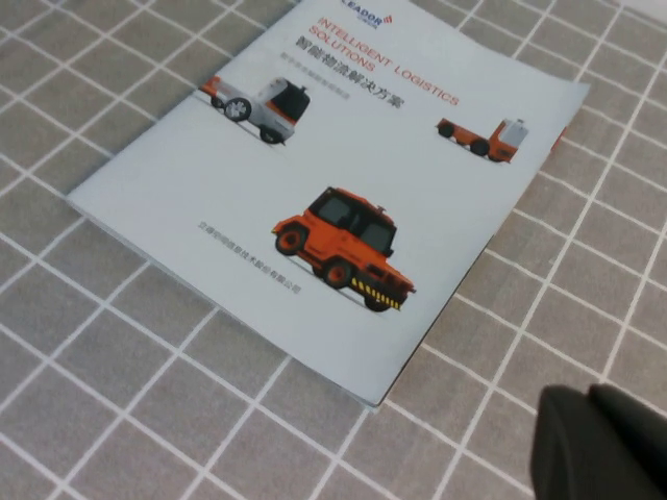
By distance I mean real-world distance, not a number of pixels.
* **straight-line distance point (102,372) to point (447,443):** 17.4 centimetres
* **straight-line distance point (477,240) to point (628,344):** 10.1 centimetres
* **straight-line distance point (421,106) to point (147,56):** 19.3 centimetres
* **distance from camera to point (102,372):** 31.2 centimetres
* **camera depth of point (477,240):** 37.9 centimetres
